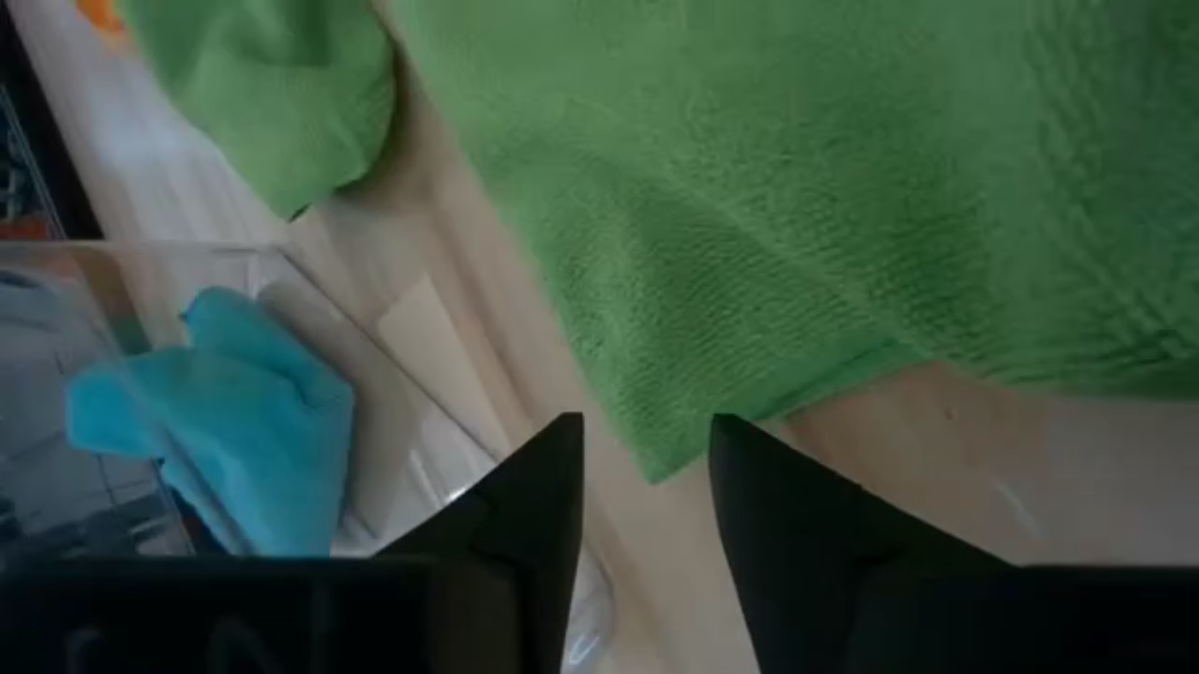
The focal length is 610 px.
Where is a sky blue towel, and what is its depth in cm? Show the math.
Location: (248, 401)
Endpoints: (182, 493), (287, 334)
Size in pixels = √((287 - 182)² + (493 - 334)²) = 191 px
Actual size ≈ 7.4 cm
Depth = focal length × actual size / size in pixels = 610 × 7.4 / 191 = 23.6 cm
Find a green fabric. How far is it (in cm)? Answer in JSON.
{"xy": [272, 68], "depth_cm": 19.8}
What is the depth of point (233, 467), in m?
0.224
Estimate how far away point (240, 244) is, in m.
0.285
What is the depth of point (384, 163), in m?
0.208
